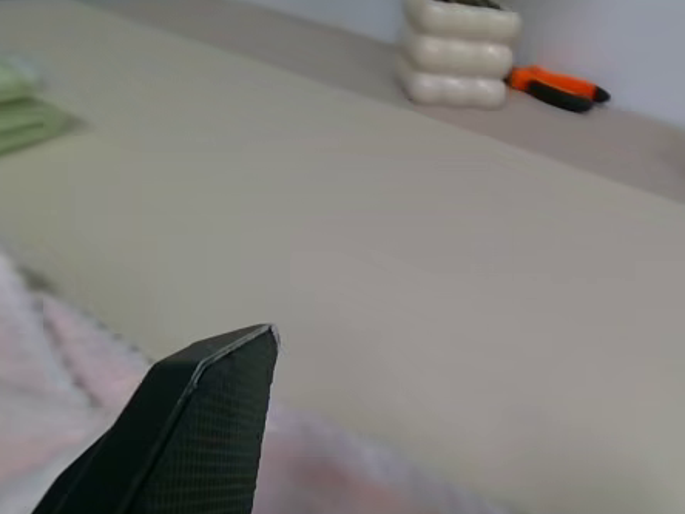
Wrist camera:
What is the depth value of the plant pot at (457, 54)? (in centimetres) 50.2cm
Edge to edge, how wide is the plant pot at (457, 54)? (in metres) 0.099m
